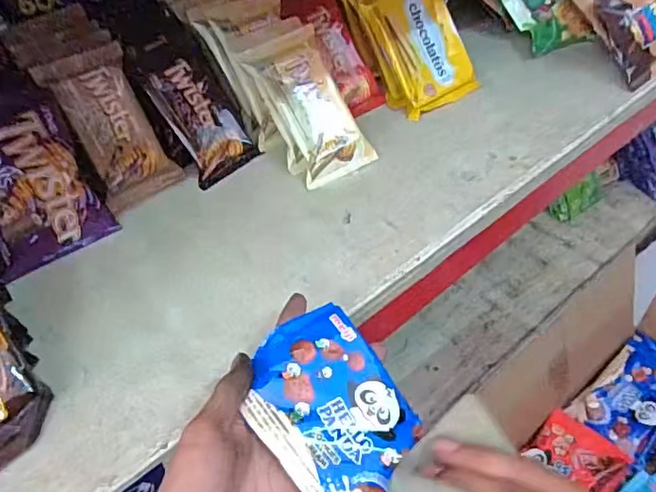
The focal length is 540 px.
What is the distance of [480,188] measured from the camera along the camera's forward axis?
497mm

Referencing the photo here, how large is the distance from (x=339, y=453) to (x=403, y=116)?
1.230ft

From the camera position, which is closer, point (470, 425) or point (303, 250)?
point (470, 425)

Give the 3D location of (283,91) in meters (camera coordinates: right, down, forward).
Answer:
(-0.041, -0.143, 0.503)

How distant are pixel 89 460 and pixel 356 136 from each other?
350mm

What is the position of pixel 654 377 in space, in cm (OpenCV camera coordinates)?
(39.4, 15.9, 65.6)

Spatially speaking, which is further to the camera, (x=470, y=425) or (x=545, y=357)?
(x=545, y=357)

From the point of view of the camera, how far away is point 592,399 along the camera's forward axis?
0.654 m

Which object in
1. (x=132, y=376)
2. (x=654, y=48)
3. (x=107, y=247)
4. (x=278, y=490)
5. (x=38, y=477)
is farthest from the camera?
(x=654, y=48)

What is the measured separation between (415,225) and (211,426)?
25.3 centimetres

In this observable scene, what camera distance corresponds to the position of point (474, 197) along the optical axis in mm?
490

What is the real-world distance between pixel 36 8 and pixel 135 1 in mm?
93

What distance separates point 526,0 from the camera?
0.624 meters

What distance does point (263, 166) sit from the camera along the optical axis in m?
0.548

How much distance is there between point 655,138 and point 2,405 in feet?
3.579

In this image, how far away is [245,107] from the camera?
557 mm

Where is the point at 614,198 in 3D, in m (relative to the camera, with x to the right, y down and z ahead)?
(0.549, -0.091, 1.040)

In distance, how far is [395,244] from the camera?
1.514 ft

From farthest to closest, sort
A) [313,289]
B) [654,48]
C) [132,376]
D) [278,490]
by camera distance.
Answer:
[654,48]
[313,289]
[132,376]
[278,490]

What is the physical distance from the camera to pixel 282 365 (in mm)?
340

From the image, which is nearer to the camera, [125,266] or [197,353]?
[197,353]

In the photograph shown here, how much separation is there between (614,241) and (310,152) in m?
0.735

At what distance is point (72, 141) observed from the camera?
19.04 inches
